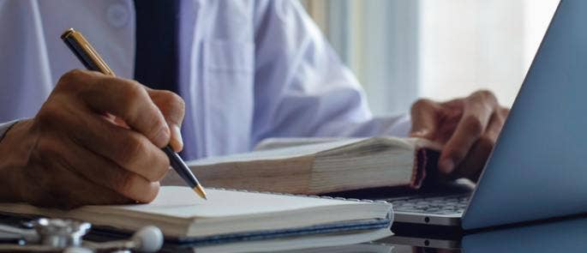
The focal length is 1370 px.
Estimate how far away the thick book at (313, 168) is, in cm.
110.2
